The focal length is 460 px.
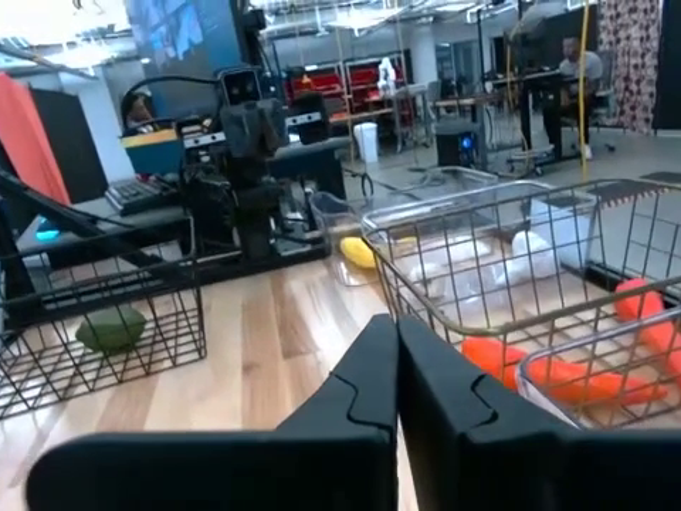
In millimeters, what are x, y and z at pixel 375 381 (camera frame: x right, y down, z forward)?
(5, 20, 72)

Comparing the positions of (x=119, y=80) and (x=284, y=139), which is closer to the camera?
(x=284, y=139)

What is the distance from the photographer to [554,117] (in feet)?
16.17

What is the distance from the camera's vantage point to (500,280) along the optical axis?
0.55 m

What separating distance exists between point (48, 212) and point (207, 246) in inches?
10.90

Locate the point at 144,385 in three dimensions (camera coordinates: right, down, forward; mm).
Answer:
(-204, 135, 478)

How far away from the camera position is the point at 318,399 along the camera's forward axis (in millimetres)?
65

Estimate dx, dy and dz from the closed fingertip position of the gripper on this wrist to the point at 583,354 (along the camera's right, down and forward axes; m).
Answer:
(0.203, 0.068, 0.292)

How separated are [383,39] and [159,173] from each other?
450.2 cm

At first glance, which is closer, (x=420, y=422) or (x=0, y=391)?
(x=420, y=422)

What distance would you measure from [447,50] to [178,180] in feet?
15.67

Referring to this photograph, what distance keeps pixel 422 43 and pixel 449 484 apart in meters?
5.55

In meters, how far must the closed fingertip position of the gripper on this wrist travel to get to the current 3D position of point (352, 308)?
0.46

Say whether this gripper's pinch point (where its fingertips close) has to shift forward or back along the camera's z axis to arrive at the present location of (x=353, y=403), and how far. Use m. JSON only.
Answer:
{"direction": "back", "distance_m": 0.044}

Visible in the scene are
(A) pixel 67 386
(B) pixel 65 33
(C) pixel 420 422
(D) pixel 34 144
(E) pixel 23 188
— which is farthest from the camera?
(B) pixel 65 33

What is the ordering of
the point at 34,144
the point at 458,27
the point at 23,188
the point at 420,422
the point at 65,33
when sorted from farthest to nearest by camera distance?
the point at 458,27, the point at 65,33, the point at 34,144, the point at 23,188, the point at 420,422

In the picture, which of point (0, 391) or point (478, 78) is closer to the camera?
point (0, 391)

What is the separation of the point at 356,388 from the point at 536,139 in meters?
5.76

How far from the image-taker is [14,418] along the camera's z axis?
45.7 centimetres

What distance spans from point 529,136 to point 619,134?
1464 millimetres

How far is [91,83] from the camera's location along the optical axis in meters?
4.54

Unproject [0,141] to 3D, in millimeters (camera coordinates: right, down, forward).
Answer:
(-2256, -758, 3069)

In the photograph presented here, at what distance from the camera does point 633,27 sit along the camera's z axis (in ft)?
16.50

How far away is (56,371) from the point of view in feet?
1.76

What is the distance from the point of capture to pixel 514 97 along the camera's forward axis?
4951 millimetres

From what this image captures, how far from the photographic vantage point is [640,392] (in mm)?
321

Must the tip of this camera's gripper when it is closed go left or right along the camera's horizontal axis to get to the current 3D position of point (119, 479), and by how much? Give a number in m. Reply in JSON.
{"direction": "left", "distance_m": 0.030}
